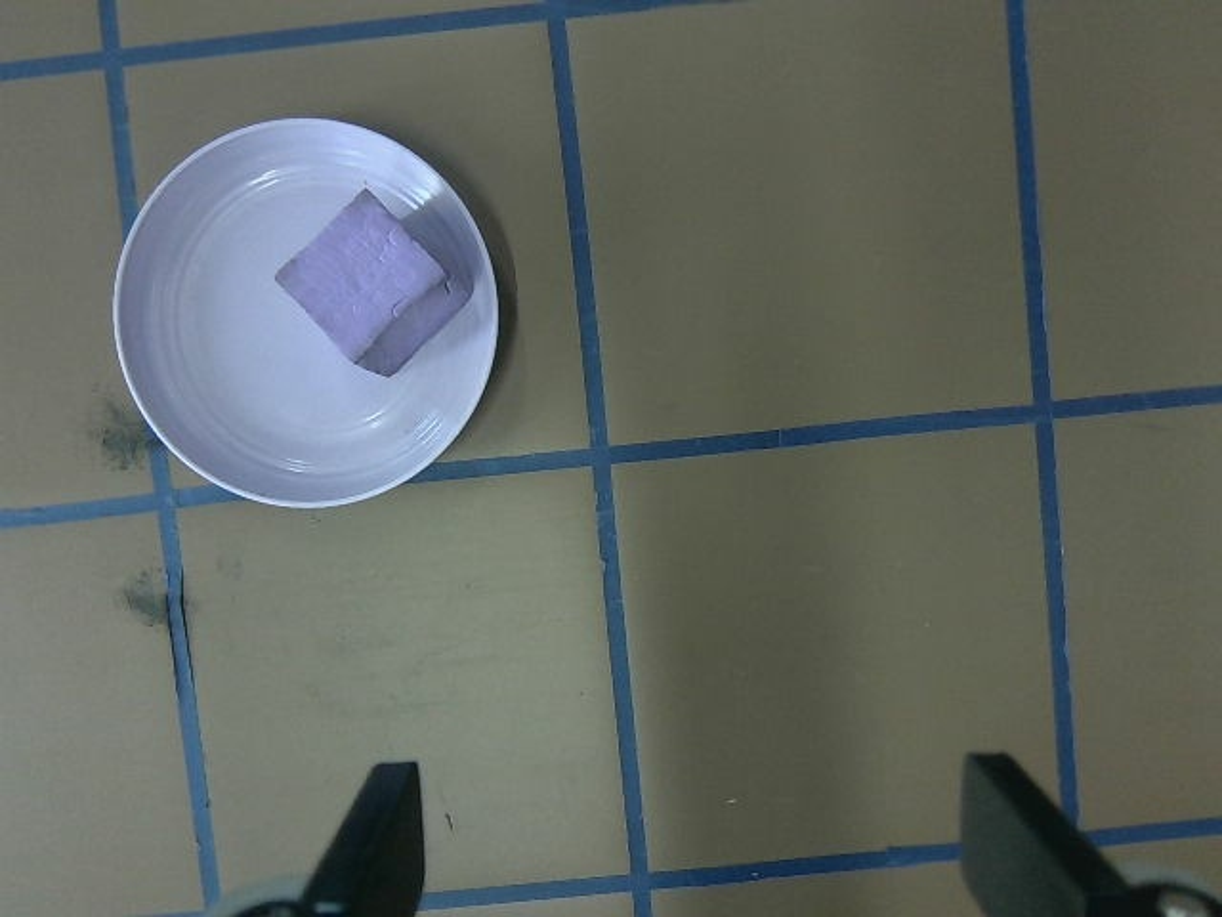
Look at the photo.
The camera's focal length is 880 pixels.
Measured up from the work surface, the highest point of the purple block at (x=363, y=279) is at 6cm.
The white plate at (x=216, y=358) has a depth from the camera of 47cm.
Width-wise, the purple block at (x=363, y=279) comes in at 7cm.
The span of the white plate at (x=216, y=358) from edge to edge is 20cm.
